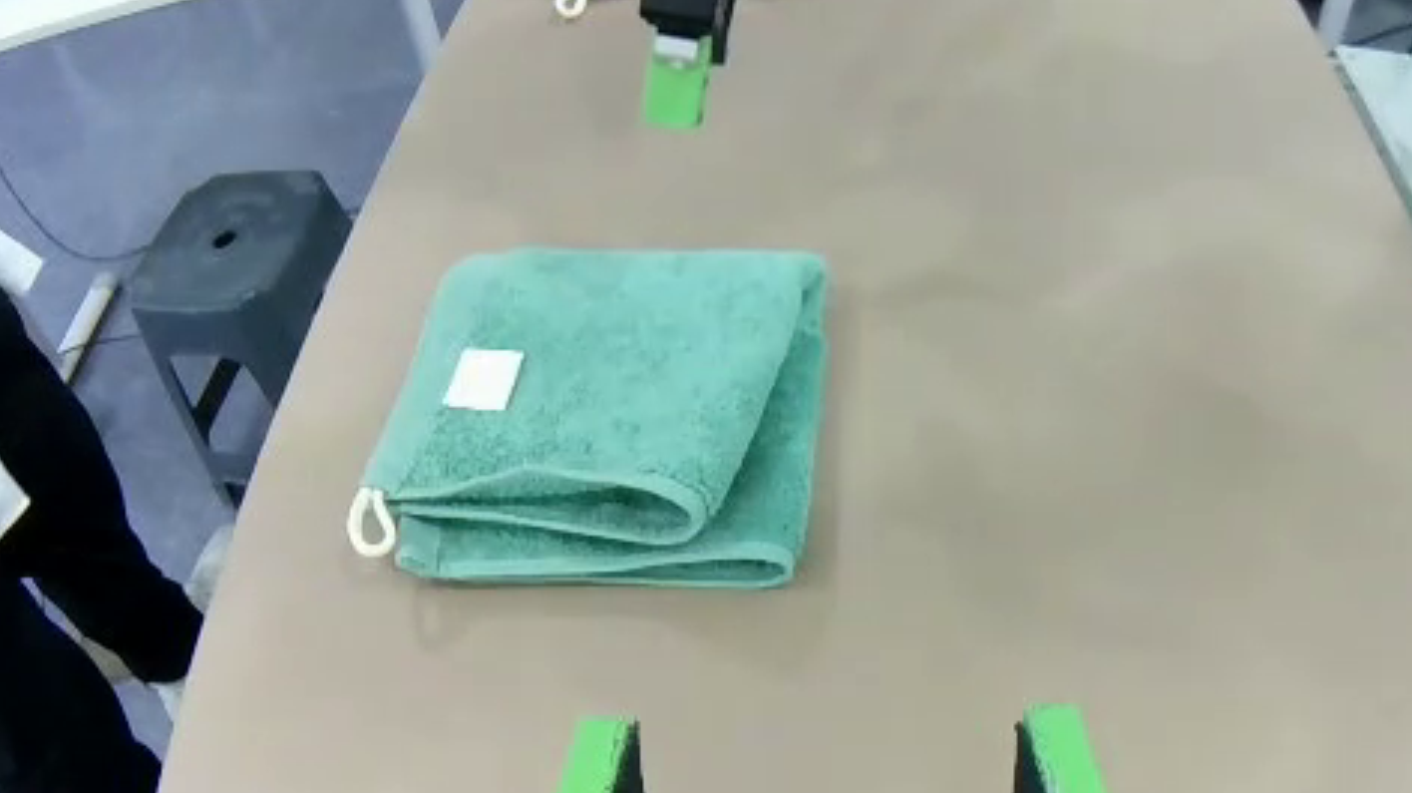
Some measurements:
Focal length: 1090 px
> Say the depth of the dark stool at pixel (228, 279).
122.4 cm
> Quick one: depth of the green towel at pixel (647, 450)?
44.0 cm
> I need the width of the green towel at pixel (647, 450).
19.2 cm
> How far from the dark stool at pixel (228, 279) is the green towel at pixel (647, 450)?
107.4 cm
